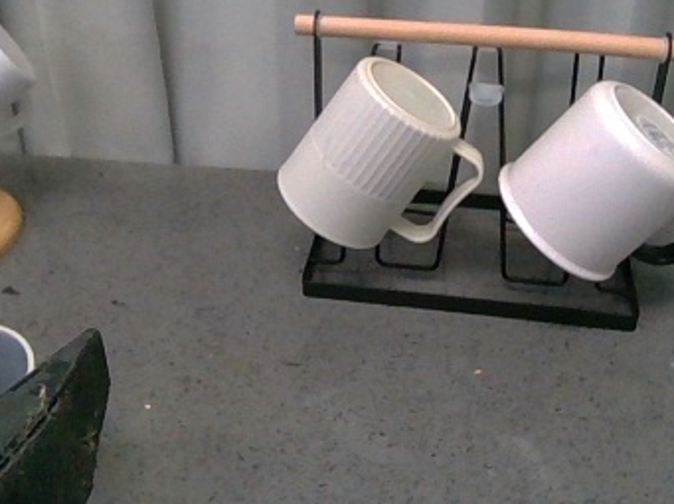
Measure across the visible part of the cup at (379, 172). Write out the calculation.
Actual size ≈ 11.4 cm
Endpoints: (329, 238), (440, 95)
Apparent size = sqrt((440 - 329)^2 + (238 - 95)^2) = 181 px
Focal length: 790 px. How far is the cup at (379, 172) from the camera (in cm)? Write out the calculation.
Depth = focal length * actual size / apparent size = 790 * 11.4 / 181 = 49.8 cm
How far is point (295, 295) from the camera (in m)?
0.544
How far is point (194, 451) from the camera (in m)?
0.430
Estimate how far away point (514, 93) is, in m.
0.597
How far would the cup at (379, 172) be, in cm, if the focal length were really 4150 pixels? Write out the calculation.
Depth = focal length * actual size / apparent size = 4150 * 11.4 / 181 = 261.4 cm
